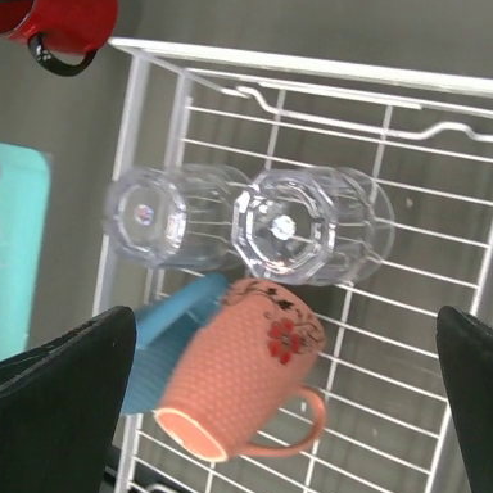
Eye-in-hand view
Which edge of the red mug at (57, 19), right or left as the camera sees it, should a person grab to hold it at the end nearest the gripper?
Right.
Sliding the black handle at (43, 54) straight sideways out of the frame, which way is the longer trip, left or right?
Right.
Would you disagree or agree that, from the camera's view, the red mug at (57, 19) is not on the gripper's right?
Agree.
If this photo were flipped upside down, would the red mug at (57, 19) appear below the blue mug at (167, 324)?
Yes.
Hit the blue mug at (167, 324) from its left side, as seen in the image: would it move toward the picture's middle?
Yes.
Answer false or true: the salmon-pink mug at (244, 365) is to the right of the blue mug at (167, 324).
True.
